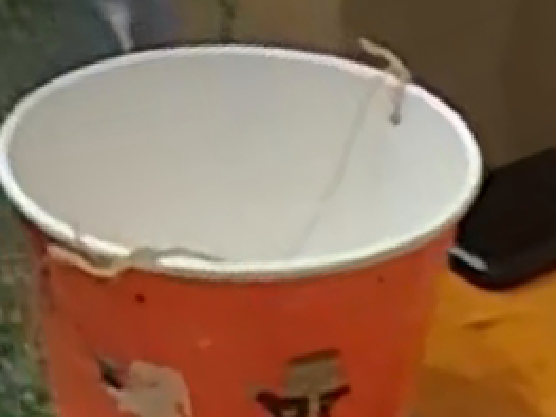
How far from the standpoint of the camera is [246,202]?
61.9 cm

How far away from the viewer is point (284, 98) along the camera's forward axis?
617 mm

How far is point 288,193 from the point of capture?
0.619 m

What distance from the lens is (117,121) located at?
608mm

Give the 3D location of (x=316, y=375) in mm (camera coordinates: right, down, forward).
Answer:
(12, 54, 526)

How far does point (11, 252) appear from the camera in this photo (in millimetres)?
2090

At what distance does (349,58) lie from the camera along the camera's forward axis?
620 mm

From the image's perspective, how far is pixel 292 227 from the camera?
62.1cm

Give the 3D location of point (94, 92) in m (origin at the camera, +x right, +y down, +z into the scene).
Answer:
(-0.067, -0.043, 0.601)

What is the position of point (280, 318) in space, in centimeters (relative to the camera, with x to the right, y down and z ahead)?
(0.1, 3.4, 50.5)

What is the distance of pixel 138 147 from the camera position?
612 mm

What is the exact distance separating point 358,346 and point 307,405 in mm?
28

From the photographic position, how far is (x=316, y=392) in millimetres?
531
